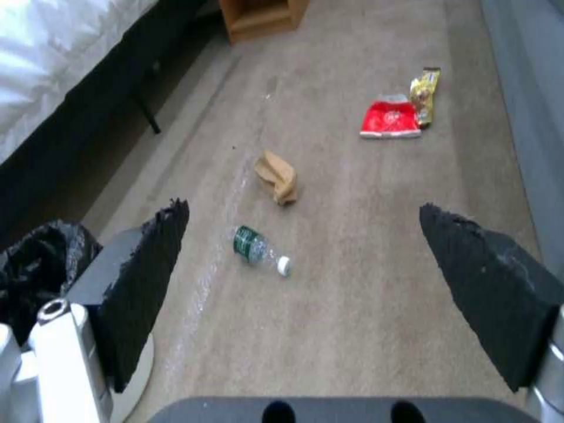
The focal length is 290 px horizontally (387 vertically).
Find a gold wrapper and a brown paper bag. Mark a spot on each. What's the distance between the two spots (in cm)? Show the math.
Gold wrapper: at (425, 93), depth ≈ 87.9 cm
Brown paper bag: at (277, 176), depth ≈ 80.1 cm
Difference across the image ≈ 49.8 cm
Depth difference = 87.9 - 80.1 = 7.8 cm
Distance = √(difference across the image² + depth difference²) = √(49.8² + 7.8²) = 50.4 cm
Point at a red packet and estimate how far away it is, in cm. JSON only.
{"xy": [389, 117], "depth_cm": 84.0}
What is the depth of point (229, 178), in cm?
95.7
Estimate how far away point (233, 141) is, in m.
1.078
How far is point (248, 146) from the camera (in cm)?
102.9
